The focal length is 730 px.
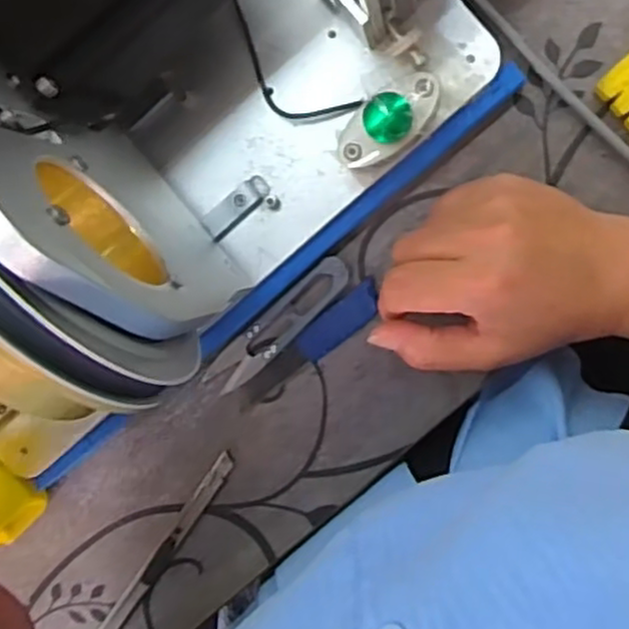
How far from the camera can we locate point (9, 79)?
0.945 ft

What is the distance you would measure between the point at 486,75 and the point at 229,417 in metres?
0.23

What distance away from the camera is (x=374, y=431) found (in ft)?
1.34

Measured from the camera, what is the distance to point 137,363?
24.9 centimetres

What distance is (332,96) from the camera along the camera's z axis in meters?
0.38

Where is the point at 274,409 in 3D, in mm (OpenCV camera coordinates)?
(-22, 54, 419)

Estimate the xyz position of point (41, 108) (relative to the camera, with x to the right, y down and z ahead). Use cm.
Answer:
(-10.9, -8.2, 29.3)

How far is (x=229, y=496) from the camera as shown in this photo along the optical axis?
42.8 centimetres

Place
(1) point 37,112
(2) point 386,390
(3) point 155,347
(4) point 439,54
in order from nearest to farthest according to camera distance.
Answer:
(3) point 155,347 → (1) point 37,112 → (4) point 439,54 → (2) point 386,390

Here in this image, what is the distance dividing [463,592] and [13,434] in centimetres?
27.7

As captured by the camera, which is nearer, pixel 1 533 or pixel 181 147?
pixel 181 147

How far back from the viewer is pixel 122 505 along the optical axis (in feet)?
1.45

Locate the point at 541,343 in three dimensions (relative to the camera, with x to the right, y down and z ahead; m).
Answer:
(0.109, 0.014, 0.344)

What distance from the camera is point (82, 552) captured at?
0.45 meters

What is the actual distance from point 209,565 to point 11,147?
0.29 meters

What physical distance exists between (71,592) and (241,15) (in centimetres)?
35.1

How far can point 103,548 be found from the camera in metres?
0.45

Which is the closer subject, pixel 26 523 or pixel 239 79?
pixel 239 79

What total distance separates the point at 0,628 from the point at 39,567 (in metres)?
0.12

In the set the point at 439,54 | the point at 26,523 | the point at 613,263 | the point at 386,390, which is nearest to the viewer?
the point at 613,263

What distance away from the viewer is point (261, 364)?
0.41m

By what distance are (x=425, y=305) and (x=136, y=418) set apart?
198 millimetres

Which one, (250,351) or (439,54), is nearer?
(439,54)
